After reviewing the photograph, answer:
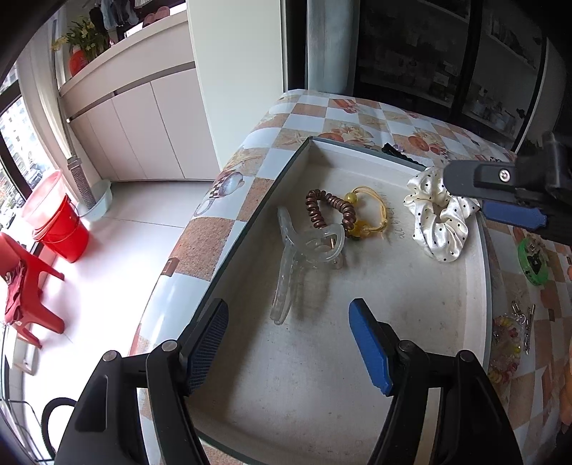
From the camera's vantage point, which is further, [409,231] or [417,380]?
[409,231]

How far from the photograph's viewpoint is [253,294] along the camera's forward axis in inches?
6.46

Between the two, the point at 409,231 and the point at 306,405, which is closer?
the point at 306,405

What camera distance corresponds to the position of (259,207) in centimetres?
17.6

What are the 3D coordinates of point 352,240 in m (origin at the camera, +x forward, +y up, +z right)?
(0.189, 0.004, 0.056)

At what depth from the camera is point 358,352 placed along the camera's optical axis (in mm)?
137

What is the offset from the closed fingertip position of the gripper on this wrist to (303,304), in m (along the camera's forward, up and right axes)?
(0.029, -0.010, 0.011)

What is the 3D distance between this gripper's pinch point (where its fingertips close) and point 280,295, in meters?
0.016

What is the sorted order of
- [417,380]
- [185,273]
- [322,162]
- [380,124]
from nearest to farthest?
[417,380] < [185,273] < [322,162] < [380,124]

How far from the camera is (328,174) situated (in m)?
0.243

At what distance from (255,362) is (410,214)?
20.2cm

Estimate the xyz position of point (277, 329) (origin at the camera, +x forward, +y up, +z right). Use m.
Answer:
(0.150, -0.061, -0.008)

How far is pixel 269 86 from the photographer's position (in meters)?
0.484

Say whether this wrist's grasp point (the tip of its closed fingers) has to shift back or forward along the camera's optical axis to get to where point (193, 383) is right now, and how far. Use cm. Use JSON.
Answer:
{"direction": "back", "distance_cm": 6.7}

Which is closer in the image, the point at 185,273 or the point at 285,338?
the point at 285,338

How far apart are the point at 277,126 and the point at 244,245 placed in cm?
25.1

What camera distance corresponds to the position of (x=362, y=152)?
0.225 m

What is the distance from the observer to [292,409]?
11.8cm

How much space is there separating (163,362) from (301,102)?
47.8 cm

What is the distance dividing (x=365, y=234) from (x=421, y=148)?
259mm

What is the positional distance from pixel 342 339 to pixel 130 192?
4.830 feet

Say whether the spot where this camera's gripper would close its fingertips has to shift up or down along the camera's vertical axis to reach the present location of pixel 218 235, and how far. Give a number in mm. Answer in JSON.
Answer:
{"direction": "up", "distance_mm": 43}

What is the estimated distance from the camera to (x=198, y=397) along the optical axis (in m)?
0.120

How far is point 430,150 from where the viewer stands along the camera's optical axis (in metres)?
0.305

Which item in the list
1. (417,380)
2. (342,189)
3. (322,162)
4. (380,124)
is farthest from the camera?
(380,124)

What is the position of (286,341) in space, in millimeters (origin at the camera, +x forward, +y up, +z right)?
(145, -68, -1)

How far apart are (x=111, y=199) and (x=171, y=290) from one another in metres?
1.432
